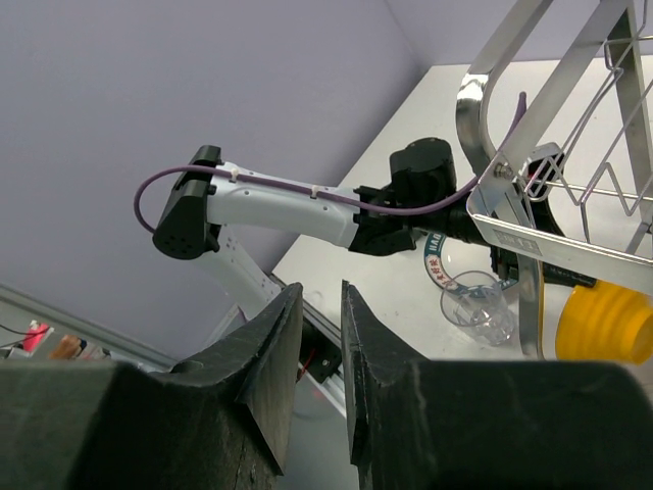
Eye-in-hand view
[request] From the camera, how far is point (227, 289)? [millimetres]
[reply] I'd estimate 593 millimetres.
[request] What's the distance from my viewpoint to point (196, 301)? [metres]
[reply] It's roughly 0.941 metres from the lens.
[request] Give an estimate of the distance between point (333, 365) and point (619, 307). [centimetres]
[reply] I get 46.6 centimetres.
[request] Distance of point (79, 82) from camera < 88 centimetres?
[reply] yes
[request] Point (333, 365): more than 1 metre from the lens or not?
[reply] no
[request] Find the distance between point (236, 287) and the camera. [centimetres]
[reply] It's roughly 58.8 centimetres from the lens.
